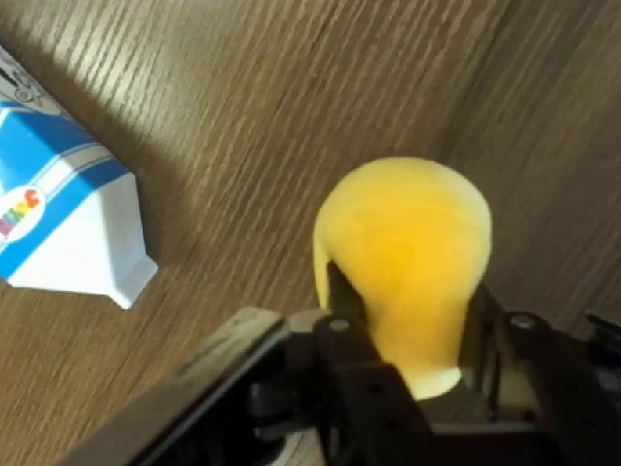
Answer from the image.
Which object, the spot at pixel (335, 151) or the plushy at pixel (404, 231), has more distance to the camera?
The spot at pixel (335, 151) is further away.
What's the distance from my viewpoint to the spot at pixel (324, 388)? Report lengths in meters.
It's about 0.115 m away.
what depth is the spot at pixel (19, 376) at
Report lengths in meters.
0.215 m, roughly.
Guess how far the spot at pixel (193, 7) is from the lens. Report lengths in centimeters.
Close to 18.2 cm.
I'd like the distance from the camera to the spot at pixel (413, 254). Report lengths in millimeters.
That's 150 mm.
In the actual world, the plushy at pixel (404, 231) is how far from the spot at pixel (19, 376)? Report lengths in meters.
Roughly 0.157 m.
